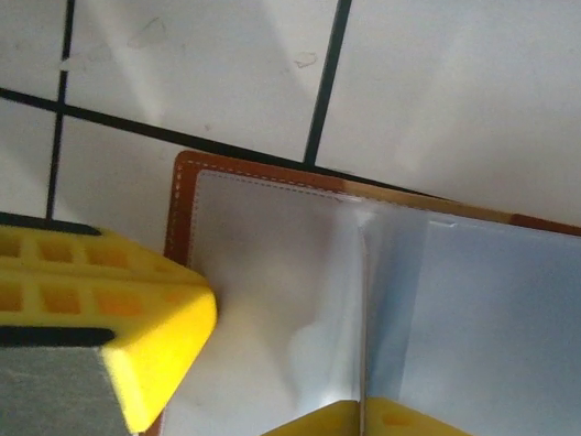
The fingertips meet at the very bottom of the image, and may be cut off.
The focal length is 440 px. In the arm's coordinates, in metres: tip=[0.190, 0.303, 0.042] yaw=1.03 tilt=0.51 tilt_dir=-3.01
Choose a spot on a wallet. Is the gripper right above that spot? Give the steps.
Wallet: at (546, 338)
Spot straight below the gripper: (388, 386)
Offset right in the picture ~ 0.039 m
Offset up in the picture ~ 0.015 m
Picture right, in the arm's axes = (cos(yaw), sin(yaw)) = (cos(1.03), sin(1.03)) = (0.515, 0.857)
Picture up, in the arm's axes = (-sin(yaw), cos(yaw)) = (-0.857, 0.515)
Move = offset right * picture right + offset up * picture up = 0.039 * (0.515, 0.857) + 0.015 * (-0.857, 0.515) = (0.007, 0.041) m
Target = tip + move = (0.190, 0.303) + (0.007, 0.041) = (0.197, 0.344) m
Distance to move = sqrt(0.007**2 + 0.041**2) = 0.042 m
Lined up (within 0.02 m)? 0.042 >= 0.02, so no
